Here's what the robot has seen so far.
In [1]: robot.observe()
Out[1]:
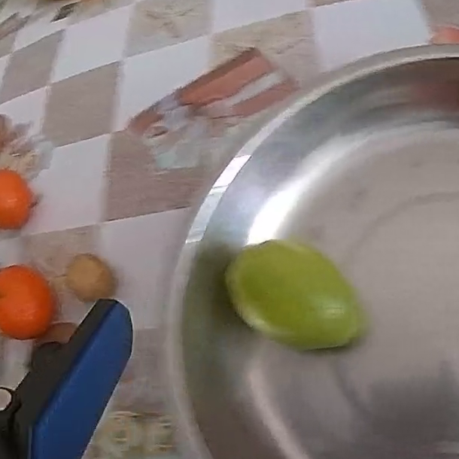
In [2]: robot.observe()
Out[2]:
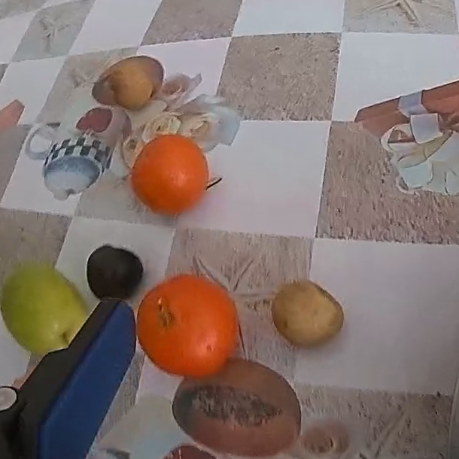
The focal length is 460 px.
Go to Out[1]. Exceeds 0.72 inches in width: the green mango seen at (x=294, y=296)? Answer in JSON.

{"estimate": true}

